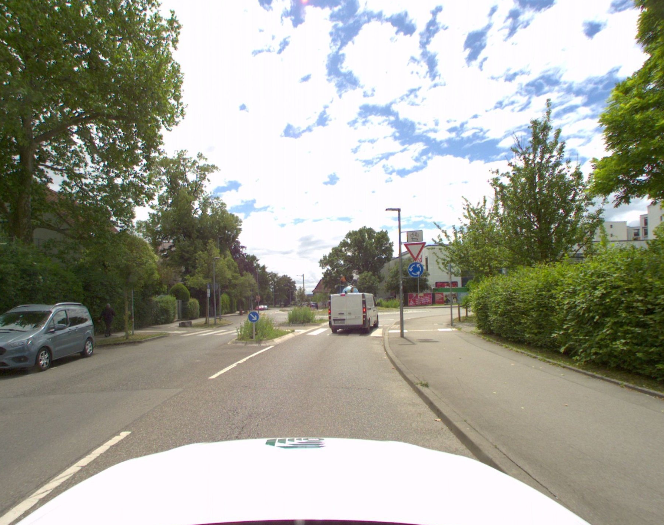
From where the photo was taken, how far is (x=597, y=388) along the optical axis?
576 centimetres

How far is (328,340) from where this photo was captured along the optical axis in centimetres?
1401

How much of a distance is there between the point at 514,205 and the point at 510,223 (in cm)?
82

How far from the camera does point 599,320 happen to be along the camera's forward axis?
281 inches

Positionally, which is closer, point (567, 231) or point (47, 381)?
point (47, 381)

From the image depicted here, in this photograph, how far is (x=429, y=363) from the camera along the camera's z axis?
26.8 ft

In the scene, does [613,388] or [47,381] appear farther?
[47,381]

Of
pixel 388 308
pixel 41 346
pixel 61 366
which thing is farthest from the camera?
pixel 388 308

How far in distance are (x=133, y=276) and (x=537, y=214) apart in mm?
16267

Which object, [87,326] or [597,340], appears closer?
[597,340]

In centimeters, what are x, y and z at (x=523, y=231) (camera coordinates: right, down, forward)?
(669, -102, 1400)

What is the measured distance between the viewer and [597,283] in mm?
7317

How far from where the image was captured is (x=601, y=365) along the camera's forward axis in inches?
289

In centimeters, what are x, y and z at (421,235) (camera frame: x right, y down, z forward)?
(336, -97, 1469)

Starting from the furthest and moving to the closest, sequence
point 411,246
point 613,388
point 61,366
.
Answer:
point 411,246, point 61,366, point 613,388

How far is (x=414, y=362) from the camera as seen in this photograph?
8.47 m

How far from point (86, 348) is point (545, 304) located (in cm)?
1293

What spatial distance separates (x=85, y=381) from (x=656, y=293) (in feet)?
33.5

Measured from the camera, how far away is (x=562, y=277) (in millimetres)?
8412

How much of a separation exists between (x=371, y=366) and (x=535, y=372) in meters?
3.18

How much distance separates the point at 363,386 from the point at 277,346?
5927mm

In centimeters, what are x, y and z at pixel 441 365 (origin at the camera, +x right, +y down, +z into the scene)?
(234, 224, 801)

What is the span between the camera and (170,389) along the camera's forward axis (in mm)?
5869
